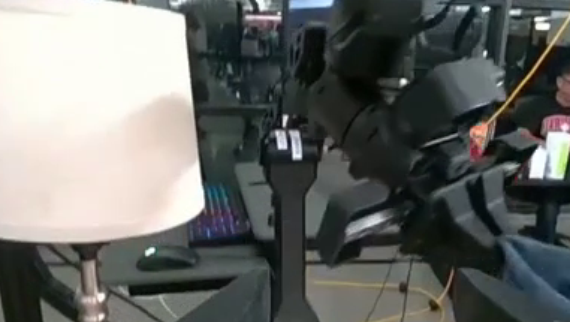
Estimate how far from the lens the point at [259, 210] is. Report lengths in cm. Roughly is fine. Around 121 cm.
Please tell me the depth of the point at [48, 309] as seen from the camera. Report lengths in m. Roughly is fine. 0.70 m or so.
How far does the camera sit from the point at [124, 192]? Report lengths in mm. Maybe 458 mm.
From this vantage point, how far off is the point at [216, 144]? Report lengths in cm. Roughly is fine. Around 392 cm.
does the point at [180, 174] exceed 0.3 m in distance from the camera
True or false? true
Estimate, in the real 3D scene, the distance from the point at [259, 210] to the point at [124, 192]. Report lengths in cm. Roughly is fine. They're about 76 cm apart.
